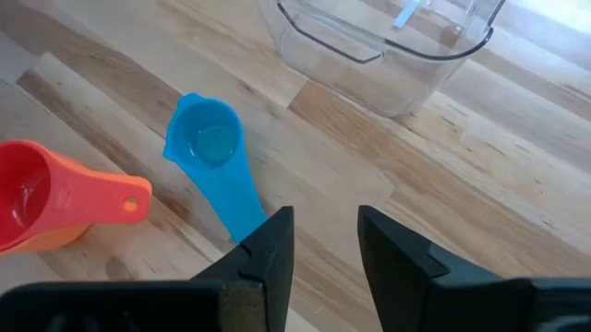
1. Is the light blue cup located at (206, 147) to the gripper's left or to its right?
A. right
B. left
B. left
2. Camera view: the red measuring cup located at (60, 197) left or right of the gripper?
A. left
B. right
A. left
3. please estimate depth for the red measuring cup located at (60, 197)
A. 24.5in
B. 42.4in
C. 8.2in
D. 14.2in
C. 8.2in
